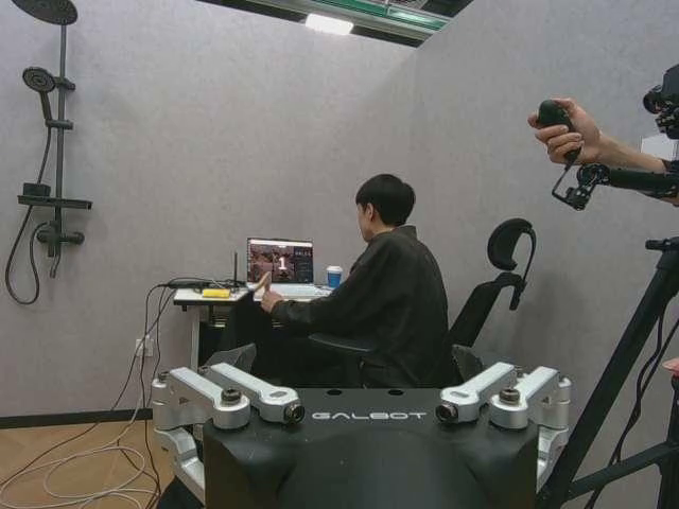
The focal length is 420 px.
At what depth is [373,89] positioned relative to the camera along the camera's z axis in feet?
7.912

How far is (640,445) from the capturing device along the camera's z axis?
112.6 cm

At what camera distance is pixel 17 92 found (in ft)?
6.245

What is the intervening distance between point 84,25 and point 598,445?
269.9cm

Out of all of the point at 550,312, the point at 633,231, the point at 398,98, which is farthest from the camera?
the point at 398,98

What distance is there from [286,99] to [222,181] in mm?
578

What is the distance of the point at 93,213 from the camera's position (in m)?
2.035

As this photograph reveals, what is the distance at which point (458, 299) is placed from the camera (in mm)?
1950

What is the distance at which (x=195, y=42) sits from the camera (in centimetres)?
210.9

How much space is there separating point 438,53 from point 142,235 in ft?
6.026

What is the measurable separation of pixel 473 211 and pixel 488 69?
0.627 meters

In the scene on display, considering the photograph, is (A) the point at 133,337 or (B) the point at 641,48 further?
(A) the point at 133,337

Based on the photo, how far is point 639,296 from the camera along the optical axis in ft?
3.766

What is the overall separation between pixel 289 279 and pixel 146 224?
77.7 centimetres

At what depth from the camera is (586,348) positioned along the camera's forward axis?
51.47 inches

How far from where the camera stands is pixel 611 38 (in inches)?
50.19

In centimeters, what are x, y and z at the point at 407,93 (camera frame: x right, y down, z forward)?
(44.1, -97.6, 247.6)

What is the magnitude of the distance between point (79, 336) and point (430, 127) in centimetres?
212.9

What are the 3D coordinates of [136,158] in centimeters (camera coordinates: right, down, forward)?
(-99.2, -49.4, 207.1)

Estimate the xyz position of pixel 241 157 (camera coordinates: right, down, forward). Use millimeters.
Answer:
(-497, -533, 2222)

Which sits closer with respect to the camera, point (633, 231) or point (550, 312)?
point (633, 231)

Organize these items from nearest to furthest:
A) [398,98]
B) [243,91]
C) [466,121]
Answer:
[466,121] → [243,91] → [398,98]
